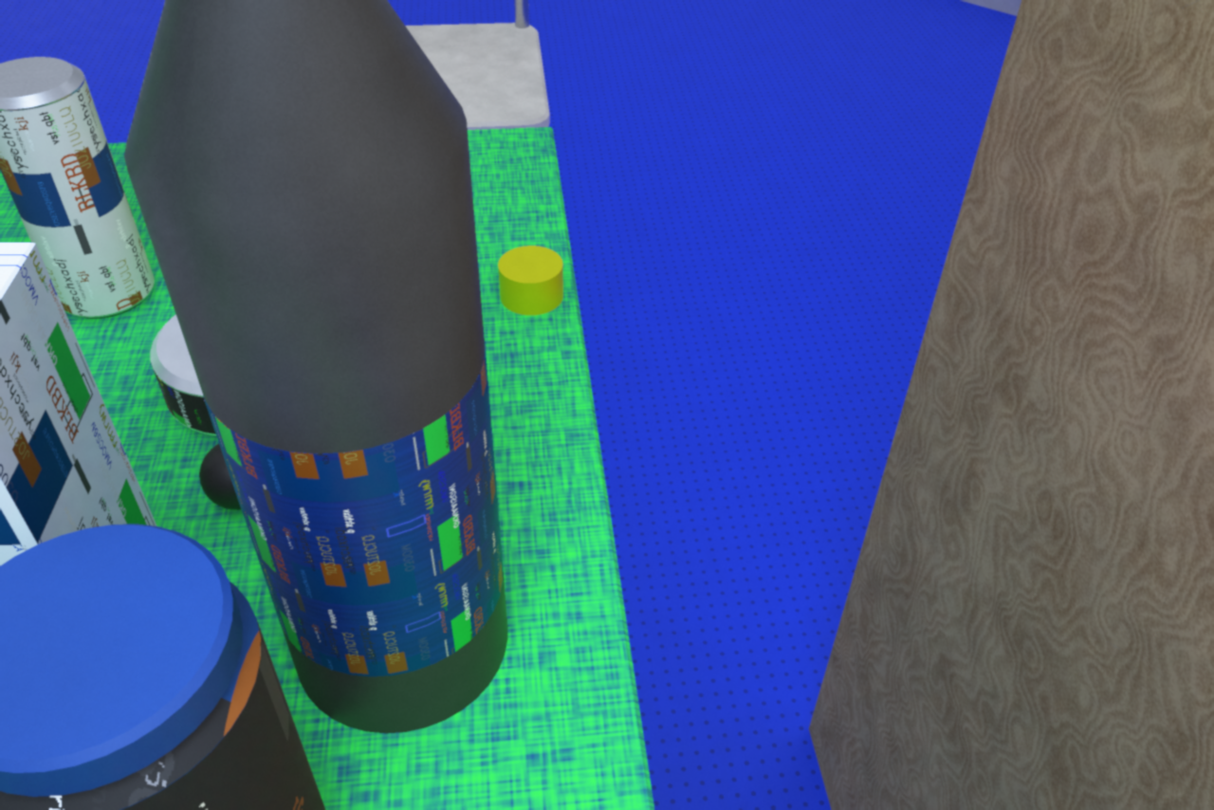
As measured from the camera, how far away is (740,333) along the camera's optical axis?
207.8cm

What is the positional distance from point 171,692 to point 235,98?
13.8 cm

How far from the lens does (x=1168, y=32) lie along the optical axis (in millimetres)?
586

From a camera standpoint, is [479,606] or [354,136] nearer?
[354,136]

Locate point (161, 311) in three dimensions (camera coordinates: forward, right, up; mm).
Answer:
(589, -255, 54)

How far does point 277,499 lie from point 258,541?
0.037 meters

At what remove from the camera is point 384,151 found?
9.73 inches

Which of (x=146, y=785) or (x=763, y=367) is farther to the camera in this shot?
(x=763, y=367)

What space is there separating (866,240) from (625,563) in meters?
1.086

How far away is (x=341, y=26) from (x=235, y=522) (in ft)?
0.979

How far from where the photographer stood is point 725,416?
1.898 metres

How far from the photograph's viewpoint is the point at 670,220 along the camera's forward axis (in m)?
2.378

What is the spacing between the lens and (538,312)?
0.592m

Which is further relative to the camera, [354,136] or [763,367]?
[763,367]

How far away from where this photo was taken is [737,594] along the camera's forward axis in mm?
1604

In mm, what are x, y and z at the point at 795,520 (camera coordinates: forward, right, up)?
(1717, 314, -192)

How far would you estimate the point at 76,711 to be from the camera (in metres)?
0.236
